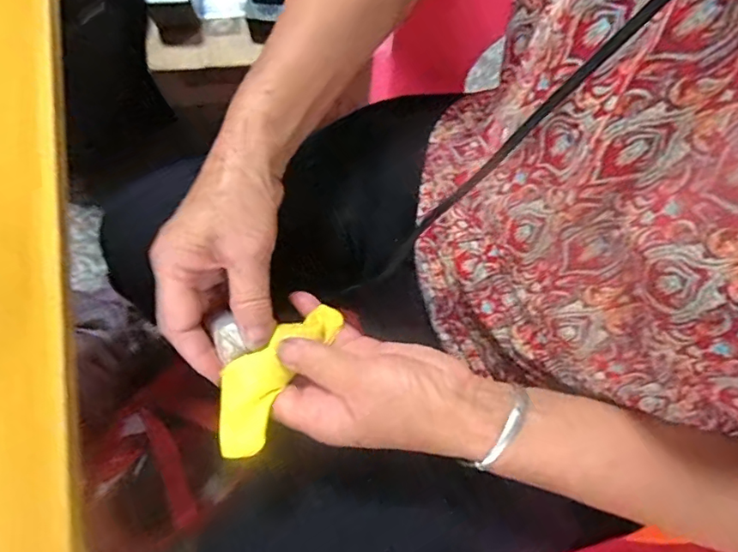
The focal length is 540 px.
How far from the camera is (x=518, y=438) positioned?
0.295 meters

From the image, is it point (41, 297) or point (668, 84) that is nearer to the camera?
point (668, 84)

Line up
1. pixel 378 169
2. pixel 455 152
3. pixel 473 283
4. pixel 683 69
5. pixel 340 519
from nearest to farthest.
pixel 683 69 → pixel 473 283 → pixel 455 152 → pixel 378 169 → pixel 340 519

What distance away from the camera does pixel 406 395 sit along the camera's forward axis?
28.3cm

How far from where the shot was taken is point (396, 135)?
450mm

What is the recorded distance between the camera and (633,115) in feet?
0.706

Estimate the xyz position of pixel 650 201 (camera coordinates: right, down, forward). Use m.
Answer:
(0.121, -0.032, 0.232)

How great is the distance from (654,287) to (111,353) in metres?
0.720

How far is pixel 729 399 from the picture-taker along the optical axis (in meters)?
0.231

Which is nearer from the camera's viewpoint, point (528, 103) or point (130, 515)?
point (528, 103)

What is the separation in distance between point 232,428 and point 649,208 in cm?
23.7

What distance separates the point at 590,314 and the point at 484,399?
0.241ft

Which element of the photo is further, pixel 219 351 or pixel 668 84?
pixel 219 351

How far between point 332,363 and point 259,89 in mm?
162

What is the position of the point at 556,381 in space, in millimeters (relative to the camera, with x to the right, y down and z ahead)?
(116, 65, 335)

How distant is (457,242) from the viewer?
367 millimetres

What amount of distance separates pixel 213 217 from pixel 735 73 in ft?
0.790

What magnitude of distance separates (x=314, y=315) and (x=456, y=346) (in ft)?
0.355

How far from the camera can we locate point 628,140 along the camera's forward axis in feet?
0.730

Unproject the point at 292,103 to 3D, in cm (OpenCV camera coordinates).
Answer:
(-4.5, -10.1, 31.8)

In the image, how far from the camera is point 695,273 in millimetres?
210

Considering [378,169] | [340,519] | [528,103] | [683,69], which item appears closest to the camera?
[683,69]

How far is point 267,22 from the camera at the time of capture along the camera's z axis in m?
0.639
